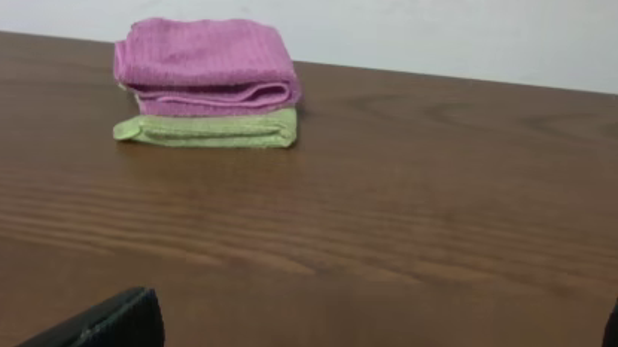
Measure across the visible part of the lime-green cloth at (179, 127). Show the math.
Actual size ≈ 15.7 cm
Opposite edges: (115, 127), (295, 127)
Size in pixels = 295 − 115 = 180 px
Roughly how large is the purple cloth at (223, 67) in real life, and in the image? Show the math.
Actual size ≈ 15.2 cm
Opposite edges: (113, 67), (292, 67)
Size in pixels = 292 − 113 = 179 px
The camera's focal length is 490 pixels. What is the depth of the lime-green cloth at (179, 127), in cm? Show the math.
Distance from the camera = focal length × actual size ÷ size in pixels = 490 × 15.7 ÷ 180 = 42.7 cm
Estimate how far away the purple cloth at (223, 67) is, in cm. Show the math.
Distance from the camera = focal length × actual size ÷ size in pixels = 490 × 15.2 ÷ 179 = 41.6 cm
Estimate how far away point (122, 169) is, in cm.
40.0
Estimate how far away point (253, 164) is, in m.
0.424
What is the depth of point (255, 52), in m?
0.450
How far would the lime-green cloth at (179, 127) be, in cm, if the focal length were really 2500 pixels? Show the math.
Distance from the camera = focal length × actual size ÷ size in pixels = 2500 × 15.7 ÷ 180 = 218.1 cm
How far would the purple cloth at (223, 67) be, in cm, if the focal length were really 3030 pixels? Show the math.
Distance from the camera = focal length × actual size ÷ size in pixels = 3030 × 15.2 ÷ 179 = 257.3 cm
